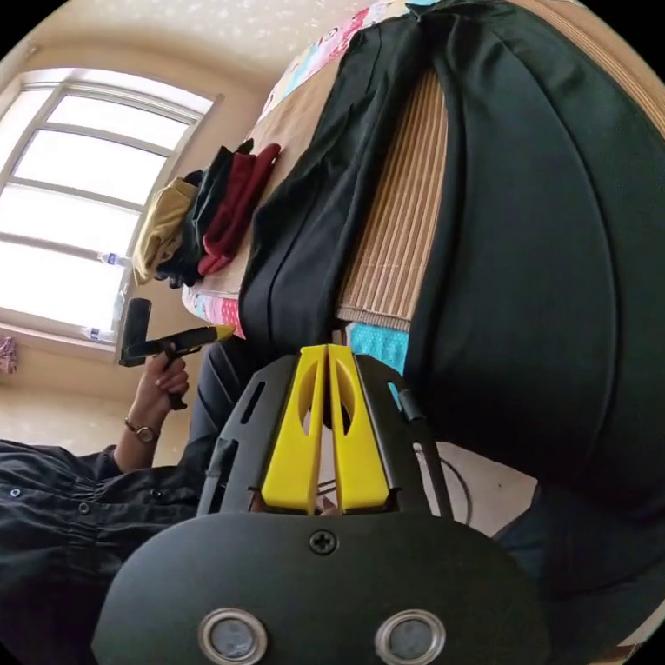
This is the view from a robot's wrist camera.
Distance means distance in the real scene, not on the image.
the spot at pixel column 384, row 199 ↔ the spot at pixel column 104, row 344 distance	183.9cm
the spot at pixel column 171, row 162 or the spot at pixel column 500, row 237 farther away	the spot at pixel column 171, row 162
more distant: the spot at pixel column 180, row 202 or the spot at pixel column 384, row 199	the spot at pixel column 180, row 202
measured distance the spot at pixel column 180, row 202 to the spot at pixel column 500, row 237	82.2cm
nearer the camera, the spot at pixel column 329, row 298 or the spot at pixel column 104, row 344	the spot at pixel column 329, row 298
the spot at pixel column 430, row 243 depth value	19.0cm
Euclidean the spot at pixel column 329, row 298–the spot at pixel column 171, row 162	198.5cm
